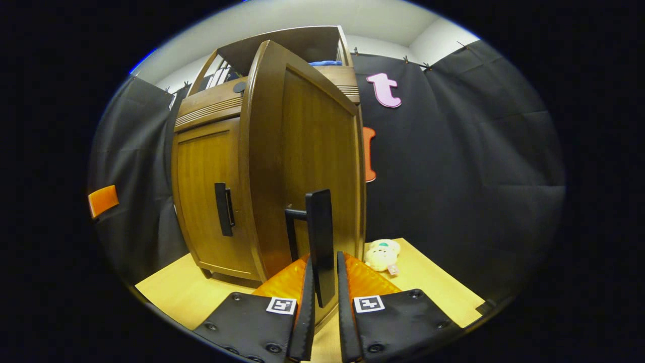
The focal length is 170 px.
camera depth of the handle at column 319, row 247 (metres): 0.116
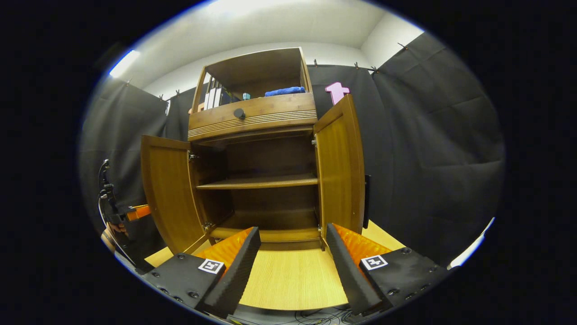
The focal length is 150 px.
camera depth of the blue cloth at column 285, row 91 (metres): 0.507
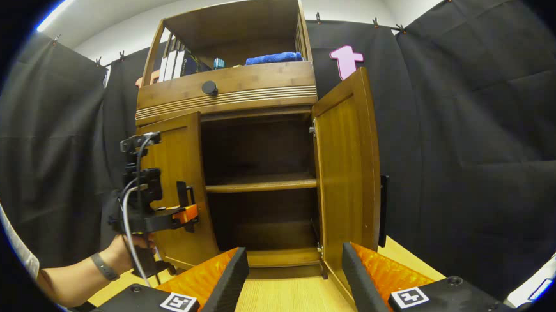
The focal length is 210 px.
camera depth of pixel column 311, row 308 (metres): 0.370
